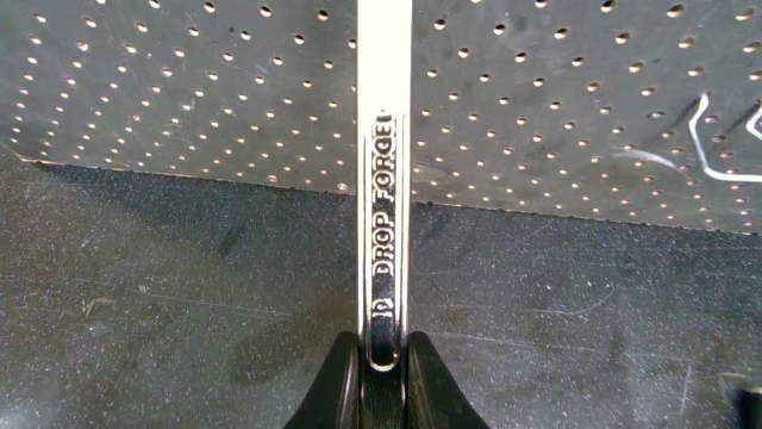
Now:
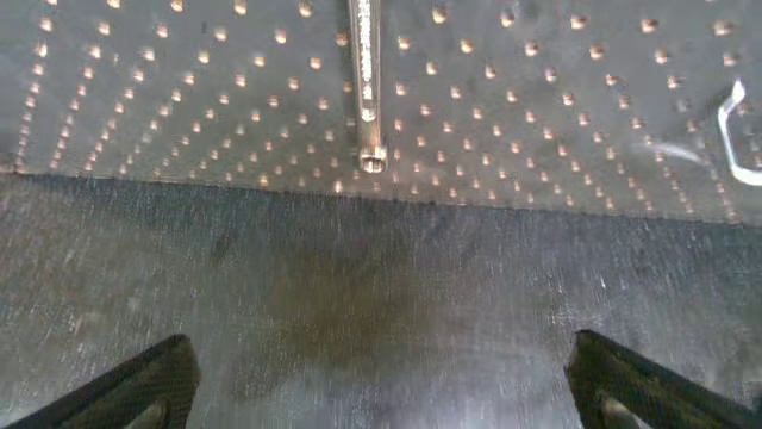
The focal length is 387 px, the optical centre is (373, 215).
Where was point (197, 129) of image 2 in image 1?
[215, 124]
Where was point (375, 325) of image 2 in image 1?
hidden
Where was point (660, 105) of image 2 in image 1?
[636, 112]
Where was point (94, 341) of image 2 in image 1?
[105, 322]
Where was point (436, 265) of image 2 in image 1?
[432, 260]
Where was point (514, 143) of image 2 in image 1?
[506, 146]
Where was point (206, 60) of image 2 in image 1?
[230, 58]
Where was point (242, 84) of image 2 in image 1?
[261, 82]
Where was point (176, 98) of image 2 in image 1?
[200, 93]
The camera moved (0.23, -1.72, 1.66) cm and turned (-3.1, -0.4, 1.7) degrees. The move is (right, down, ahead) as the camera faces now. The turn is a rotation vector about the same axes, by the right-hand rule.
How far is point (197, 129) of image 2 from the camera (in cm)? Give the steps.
In image 1: (215, 124)
Lens distortion: small
Corrected for the turn = (215, 124) rotated by (3.1, 0.4, -1.7) degrees = (213, 107)
Shift in y = 107 - 129 = -22 px
Pixels from centre = 107 - 215 = -108 px
Depth = (focal length · move down - pixels from centre · move ahead) / shift = (387 · (-1.72) - (-108) · 1.66) / (-22) = (-665.64 - (-179.28)) / (-22) = -486.36 / (-22) = 22.1 cm
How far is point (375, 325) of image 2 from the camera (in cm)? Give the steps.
In image 1: hidden, so can't triangulate
Depth by eye ≈ 24.5 cm
